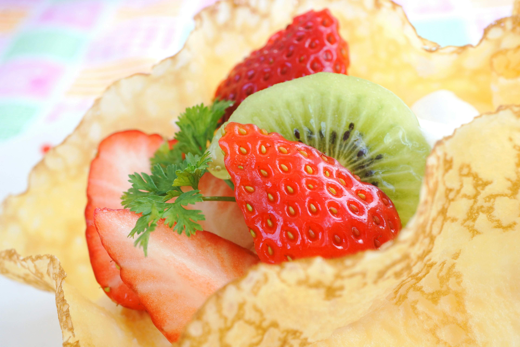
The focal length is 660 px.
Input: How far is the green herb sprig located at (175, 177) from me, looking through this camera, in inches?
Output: 5.4
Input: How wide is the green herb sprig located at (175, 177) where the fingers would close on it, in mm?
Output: 19
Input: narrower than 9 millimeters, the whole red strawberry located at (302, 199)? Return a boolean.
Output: false
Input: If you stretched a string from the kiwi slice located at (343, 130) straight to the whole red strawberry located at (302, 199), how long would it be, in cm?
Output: 2.4
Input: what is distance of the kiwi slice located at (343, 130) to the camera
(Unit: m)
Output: 0.136
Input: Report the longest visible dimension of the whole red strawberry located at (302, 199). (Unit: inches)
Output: 1.4
